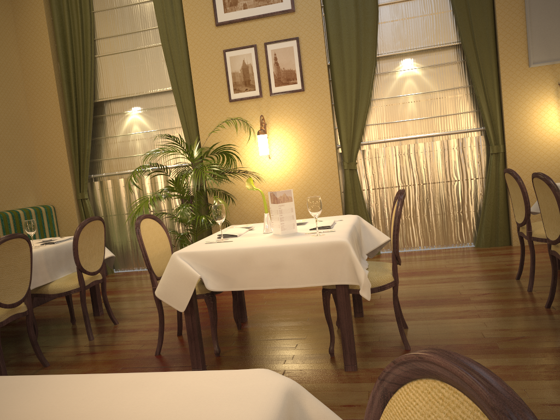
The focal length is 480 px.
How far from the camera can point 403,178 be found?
5716mm

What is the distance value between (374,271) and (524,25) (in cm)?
375

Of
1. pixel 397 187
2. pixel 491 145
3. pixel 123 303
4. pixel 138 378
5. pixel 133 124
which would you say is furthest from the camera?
pixel 133 124

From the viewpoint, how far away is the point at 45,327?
4.32m

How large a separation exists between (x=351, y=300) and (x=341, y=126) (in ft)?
7.73

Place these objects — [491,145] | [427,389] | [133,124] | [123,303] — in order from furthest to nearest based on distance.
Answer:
1. [133,124]
2. [491,145]
3. [123,303]
4. [427,389]

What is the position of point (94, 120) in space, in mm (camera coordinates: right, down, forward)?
(-2487, -1209, 6516)

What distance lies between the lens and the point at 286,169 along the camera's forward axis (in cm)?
582

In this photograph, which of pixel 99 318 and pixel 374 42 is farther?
pixel 374 42

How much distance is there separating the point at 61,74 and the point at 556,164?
6005 mm

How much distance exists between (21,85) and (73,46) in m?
0.87

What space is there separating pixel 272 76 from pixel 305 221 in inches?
108

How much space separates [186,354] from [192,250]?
87 centimetres

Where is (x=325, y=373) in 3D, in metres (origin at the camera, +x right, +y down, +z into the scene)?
(0.26, 0.92, 2.73)

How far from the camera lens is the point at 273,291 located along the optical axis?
15.2ft

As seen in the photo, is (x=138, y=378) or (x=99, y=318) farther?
(x=99, y=318)

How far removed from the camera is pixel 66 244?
4067 millimetres

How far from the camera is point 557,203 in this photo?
2920 mm

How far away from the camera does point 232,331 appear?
362 cm

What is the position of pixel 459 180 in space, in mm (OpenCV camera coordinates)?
(2074, -344, 5598)

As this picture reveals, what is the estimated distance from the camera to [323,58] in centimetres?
558

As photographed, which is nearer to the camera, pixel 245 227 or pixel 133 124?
pixel 245 227

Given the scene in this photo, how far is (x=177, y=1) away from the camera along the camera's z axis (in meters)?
5.88
